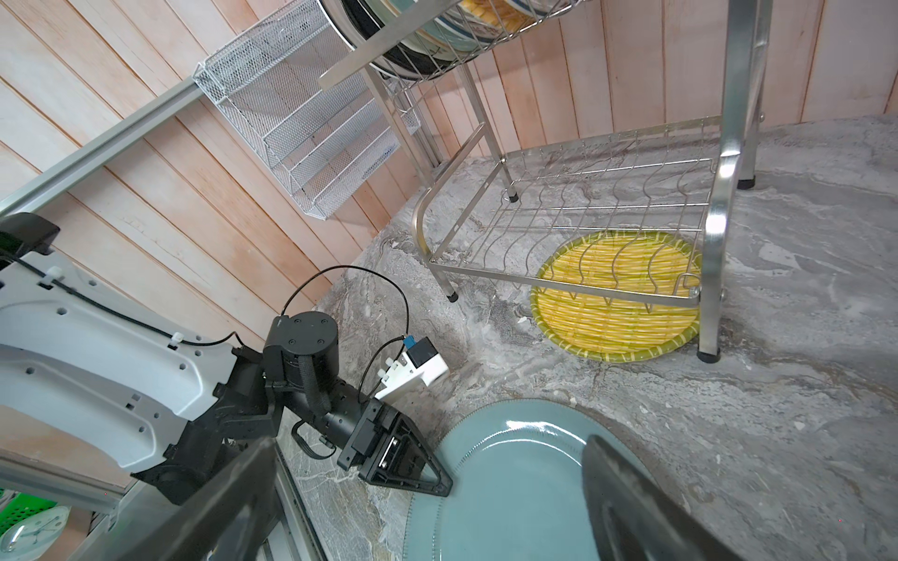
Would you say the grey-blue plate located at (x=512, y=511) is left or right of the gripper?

right

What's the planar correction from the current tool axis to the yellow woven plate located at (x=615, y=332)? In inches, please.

right: 8 in, down: 4 in

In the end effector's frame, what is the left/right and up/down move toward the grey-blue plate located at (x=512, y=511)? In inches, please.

right: 3 in, down: 8 in

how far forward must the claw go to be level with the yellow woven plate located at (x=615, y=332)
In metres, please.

about 0.20 m

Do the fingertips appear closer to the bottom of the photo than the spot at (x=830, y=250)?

yes

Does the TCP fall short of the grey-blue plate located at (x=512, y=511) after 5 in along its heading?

no

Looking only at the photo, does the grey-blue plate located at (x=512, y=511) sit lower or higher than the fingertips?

lower

